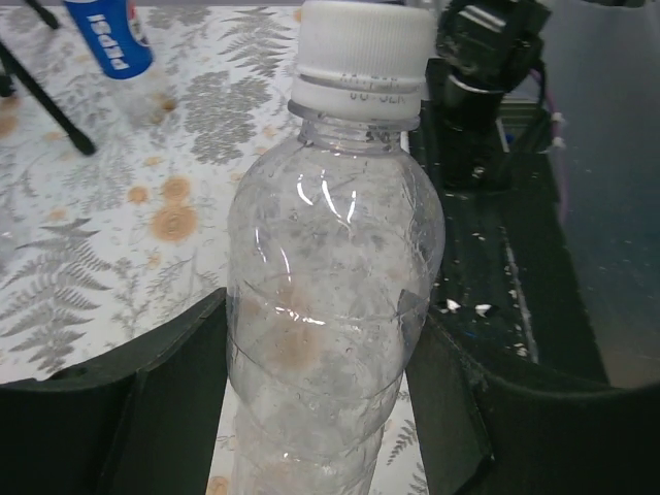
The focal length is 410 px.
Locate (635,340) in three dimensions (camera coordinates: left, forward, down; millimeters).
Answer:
(-261, 333, 74)

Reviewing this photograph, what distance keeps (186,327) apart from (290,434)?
4.3 centimetres

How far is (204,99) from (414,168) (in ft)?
1.442

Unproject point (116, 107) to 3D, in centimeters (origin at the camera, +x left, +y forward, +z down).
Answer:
(24.5, 47.7, -17.1)

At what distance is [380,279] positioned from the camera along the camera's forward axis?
0.098 metres

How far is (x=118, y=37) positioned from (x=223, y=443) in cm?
36.6

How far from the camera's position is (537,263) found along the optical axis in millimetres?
368

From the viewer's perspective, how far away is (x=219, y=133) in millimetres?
452

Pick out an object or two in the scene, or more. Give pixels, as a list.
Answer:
- clear bottle (320, 309)

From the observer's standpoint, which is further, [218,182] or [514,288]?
[218,182]

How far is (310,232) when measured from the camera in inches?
3.74

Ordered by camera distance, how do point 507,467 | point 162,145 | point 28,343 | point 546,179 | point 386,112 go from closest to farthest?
1. point 507,467
2. point 386,112
3. point 28,343
4. point 546,179
5. point 162,145

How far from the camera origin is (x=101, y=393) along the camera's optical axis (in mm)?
60

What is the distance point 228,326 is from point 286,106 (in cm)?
39.2

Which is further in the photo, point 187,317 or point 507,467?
point 187,317

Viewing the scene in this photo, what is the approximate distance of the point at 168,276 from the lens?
36.7 centimetres

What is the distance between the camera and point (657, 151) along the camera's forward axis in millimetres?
434

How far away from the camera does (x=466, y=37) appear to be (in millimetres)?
344
